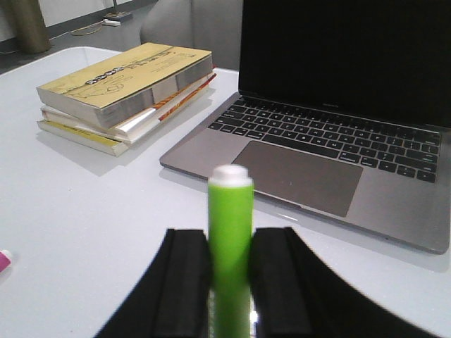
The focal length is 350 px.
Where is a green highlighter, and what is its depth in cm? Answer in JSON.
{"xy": [230, 233], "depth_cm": 10.4}
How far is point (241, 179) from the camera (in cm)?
10.3
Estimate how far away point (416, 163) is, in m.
0.386
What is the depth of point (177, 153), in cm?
42.4
